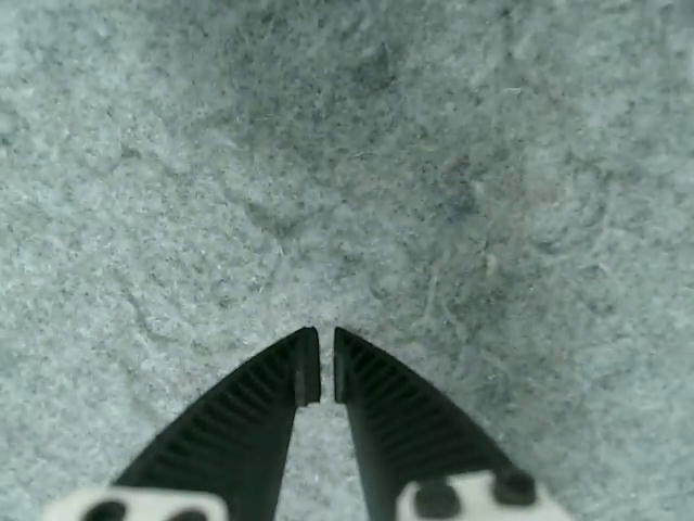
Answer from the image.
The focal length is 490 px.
Relative to the camera, the grey table at 455,163 sits at a depth of 16cm.
The z-distance from the camera to pixel 113,127 is 15cm.
The segment joining the grey table at 455,163 and pixel 451,329 has a length of 6cm.
From where the picture was taken, pixel 646,140 is about 15cm away.
distance from pixel 648,188 to pixel 168,145 is roughly 15cm
The picture puts pixel 112,207 at a depth of 16cm.
The distance from the camera to pixel 648,188 comes out to 16cm.
In this image, the depth of pixel 168,145 is roughly 15cm.
